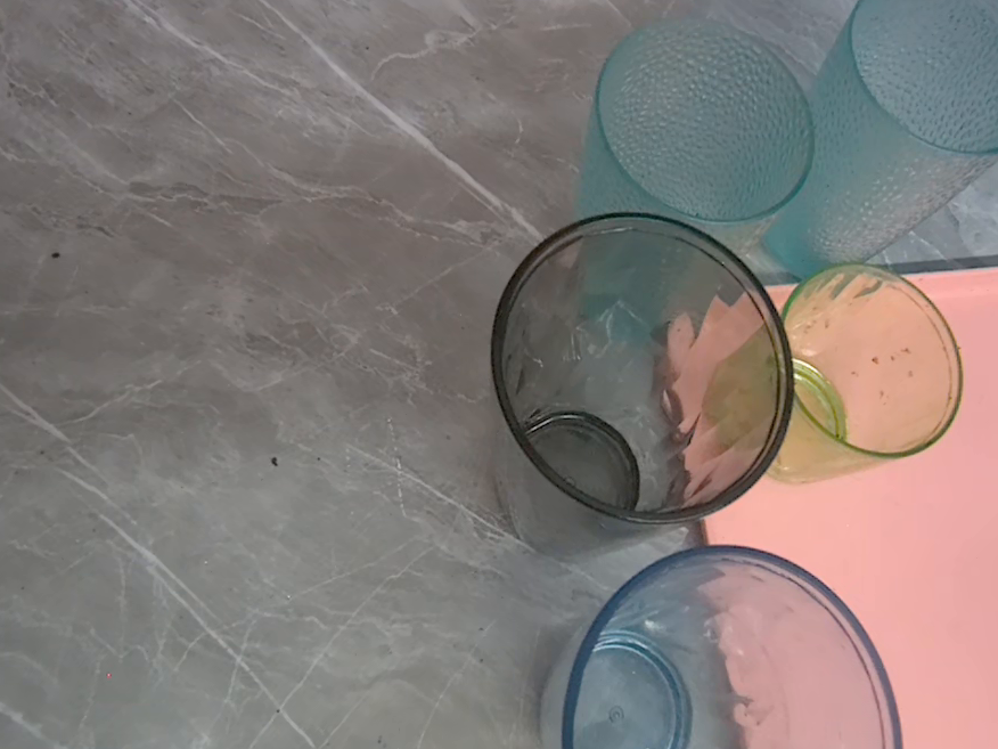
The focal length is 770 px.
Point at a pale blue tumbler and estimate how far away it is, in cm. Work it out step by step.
Position in the image: (929, 81)
Opposite edges: (823, 61), (945, 203)
Apparent size = √((945 - 823)² + (203 - 61)²) = 187 px
Real size ≈ 7.1 cm
Depth = focal length × real size / apparent size = 770 × 7.1 / 187 = 29.2 cm
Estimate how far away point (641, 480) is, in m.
0.33
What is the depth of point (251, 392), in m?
0.32
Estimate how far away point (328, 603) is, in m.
0.30
